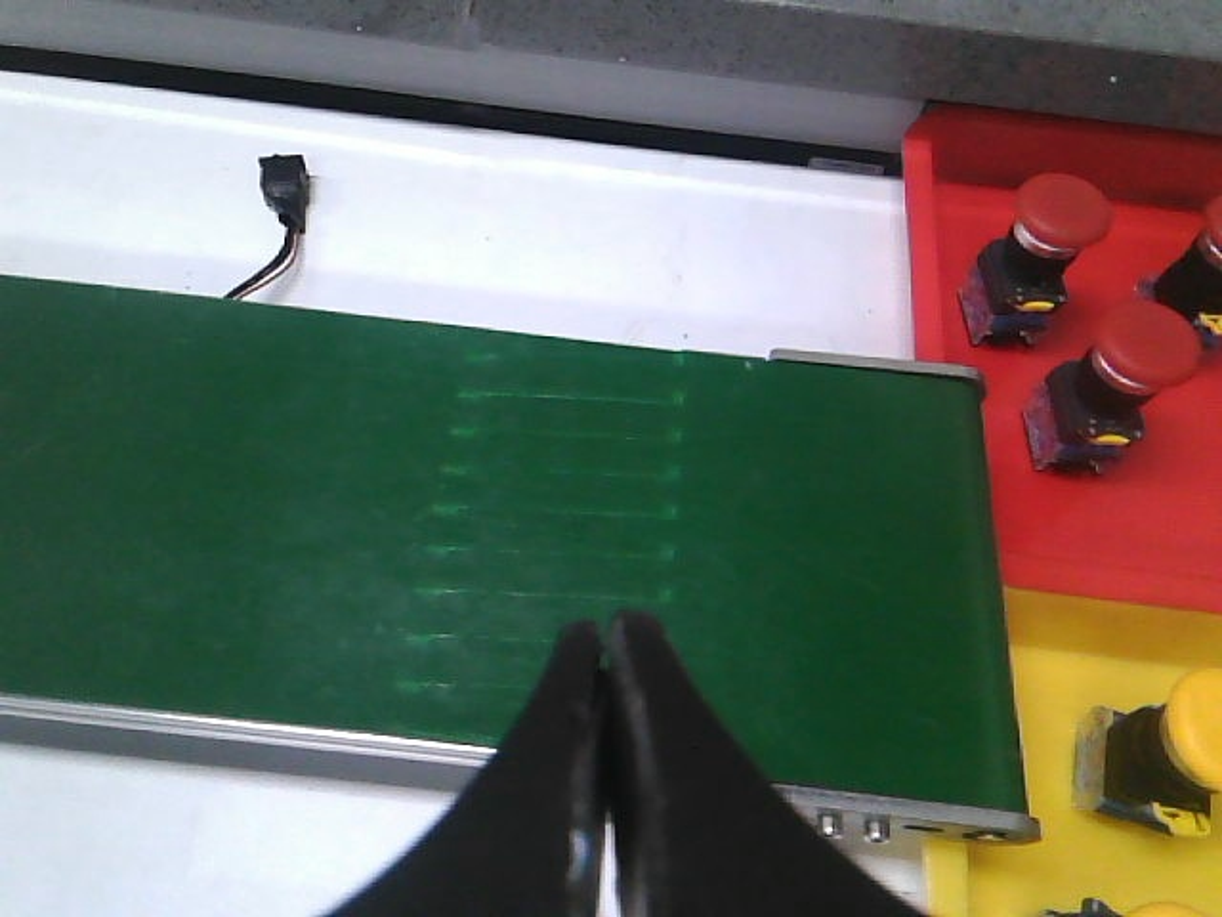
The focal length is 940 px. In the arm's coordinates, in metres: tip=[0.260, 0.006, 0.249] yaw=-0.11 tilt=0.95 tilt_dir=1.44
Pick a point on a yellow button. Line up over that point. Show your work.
Yellow button: pixel (1194, 705)
Spot straight below the gripper: (615, 897)
Gap right in the picture ≈ 0.172 m
Gap up in the picture ≈ 0.049 m
Picture right, in the arm's axes = (cos(yaw), sin(yaw)) = (cos(-0.11), sin(-0.11)) = (0.994, -0.110)
Picture up, in the arm's axes = (-sin(yaw), cos(yaw)) = (0.110, 0.994)
Move = gap right * picture right + gap up * picture up = 0.172 * (0.994, -0.110) + 0.049 * (0.110, 0.994) = (0.176, 0.030) m
Goal = tip + move = (0.260, 0.006) + (0.176, 0.030) = (0.436, 0.036) m
Length of the move = sqrt(0.176^2 + 0.030^2) = 0.179 m
Lined up to begin with (within 0.02 m)? 0.179 >= 0.02, so no
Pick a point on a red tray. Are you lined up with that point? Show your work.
Red tray: pixel (1131, 533)
Spot straight below the gripper: (615, 897)
Gap right in the picture ≈ 0.213 m
Gap up in the picture ≈ 0.140 m
Picture right, in the arm's axes = (cos(yaw), sin(yaw)) = (cos(-0.11), sin(-0.11)) = (0.994, -0.110)
Picture up, in the arm's axes = (-sin(yaw), cos(yaw)) = (0.110, 0.994)
Move = gap right * picture right + gap up * picture up = 0.213 * (0.994, -0.110) + 0.140 * (0.110, 0.994) = (0.227, 0.116) m
Goal = tip + move = (0.260, 0.006) + (0.227, 0.116) = (0.487, 0.122) m
Length of the move = sqrt(0.227^2 + 0.116^2) = 0.255 m
Lined up (within 0.02 m)? 0.255 >= 0.02, so no
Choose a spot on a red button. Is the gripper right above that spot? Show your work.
Red button: pixel (1062, 211)
Spot straight below the gripper: (615, 897)
Gap right in the picture ≈ 0.180 m
Gap up in the picture ≈ 0.240 m
Picture right, in the arm's axes = (cos(yaw), sin(yaw)) = (cos(-0.11), sin(-0.11)) = (0.994, -0.110)
Picture up, in the arm's axes = (-sin(yaw), cos(yaw)) = (0.110, 0.994)
Move = gap right * picture right + gap up * picture up = 0.180 * (0.994, -0.110) + 0.240 * (0.110, 0.994) = (0.205, 0.219) m
Goal = tip + move = (0.260, 0.006) + (0.205, 0.219) = (0.465, 0.225) m
Length of the move = sqrt(0.205^2 + 0.219^2) = 0.300 m
Lined up (within 0.02 m)? 0.300 >= 0.02, so no
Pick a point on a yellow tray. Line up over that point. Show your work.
Yellow tray: pixel (1083, 654)
Spot straight below the gripper: (615, 897)
Gap right in the picture ≈ 0.179 m
Gap up in the picture ≈ 0.091 m
Picture right, in the arm's axes = (cos(yaw), sin(yaw)) = (cos(-0.11), sin(-0.11)) = (0.994, -0.110)
Picture up, in the arm's axes = (-sin(yaw), cos(yaw)) = (0.110, 0.994)
Move = gap right * picture right + gap up * picture up = 0.179 * (0.994, -0.110) + 0.091 * (0.110, 0.994) = (0.188, 0.071) m
Goal = tip + move = (0.260, 0.006) + (0.188, 0.071) = (0.448, 0.077) m
Length of the move = sqrt(0.188^2 + 0.071^2) = 0.201 m
Lined up to begin with (within 0.02 m)? 0.201 >= 0.02, so no
